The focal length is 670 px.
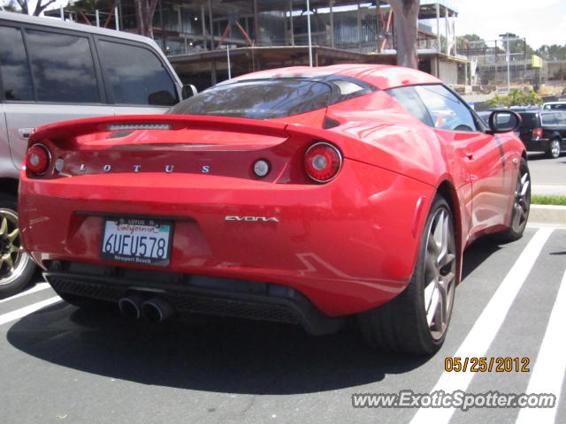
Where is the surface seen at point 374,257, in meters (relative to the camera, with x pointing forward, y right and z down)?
(2.82, 0.39, 0.19)

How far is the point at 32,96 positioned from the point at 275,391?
315 cm

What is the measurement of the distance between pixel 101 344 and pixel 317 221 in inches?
63.2

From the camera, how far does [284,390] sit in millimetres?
3033

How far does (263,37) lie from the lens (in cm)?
4962

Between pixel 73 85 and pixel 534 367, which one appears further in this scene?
pixel 73 85

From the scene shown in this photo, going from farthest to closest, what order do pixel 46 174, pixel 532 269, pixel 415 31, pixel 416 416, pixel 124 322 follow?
pixel 415 31 > pixel 532 269 > pixel 124 322 > pixel 46 174 > pixel 416 416

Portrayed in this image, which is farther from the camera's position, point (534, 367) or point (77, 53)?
point (77, 53)

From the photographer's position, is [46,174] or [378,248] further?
[46,174]

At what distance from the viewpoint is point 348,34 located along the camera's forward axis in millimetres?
52656

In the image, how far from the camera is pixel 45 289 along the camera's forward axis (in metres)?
4.98

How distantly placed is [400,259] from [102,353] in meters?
1.69

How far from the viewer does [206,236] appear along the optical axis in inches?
114

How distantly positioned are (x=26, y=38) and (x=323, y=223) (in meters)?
3.35

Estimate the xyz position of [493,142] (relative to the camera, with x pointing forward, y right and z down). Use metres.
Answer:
(4.93, 1.56, -0.51)

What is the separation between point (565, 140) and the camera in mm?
19969

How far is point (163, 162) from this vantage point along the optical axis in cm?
307

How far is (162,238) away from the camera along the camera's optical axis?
3.01 metres

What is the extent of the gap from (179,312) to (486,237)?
12.3 feet

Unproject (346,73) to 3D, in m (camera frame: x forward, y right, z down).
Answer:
(3.84, 0.36, -0.80)

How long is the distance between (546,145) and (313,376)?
18071mm

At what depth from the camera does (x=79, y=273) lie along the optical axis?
330 cm

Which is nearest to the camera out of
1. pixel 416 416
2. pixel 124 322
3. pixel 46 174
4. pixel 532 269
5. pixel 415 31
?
pixel 416 416
